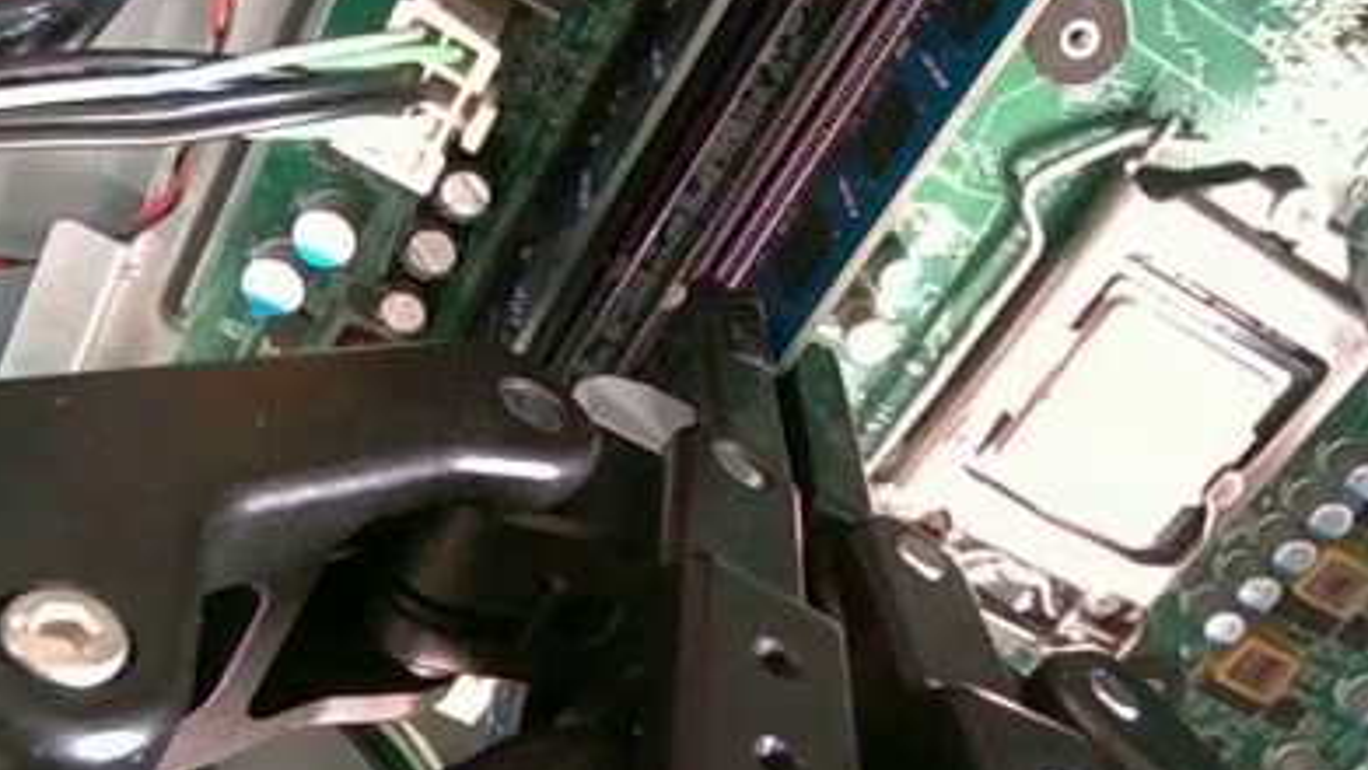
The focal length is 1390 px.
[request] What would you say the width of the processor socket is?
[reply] 0.055 m
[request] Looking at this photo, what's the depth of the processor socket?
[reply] 0.186 m
